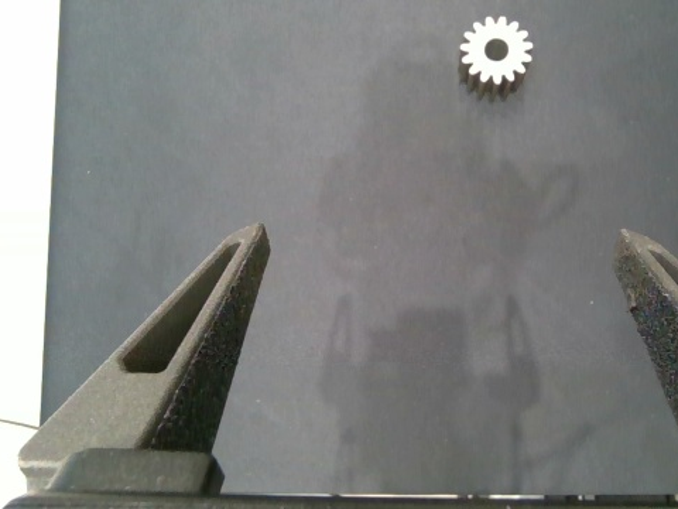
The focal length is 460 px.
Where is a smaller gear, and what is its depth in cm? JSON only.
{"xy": [495, 58], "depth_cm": 28.7}
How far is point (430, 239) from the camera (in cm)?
29.0
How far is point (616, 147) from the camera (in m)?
0.289
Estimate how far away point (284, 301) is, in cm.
29.1
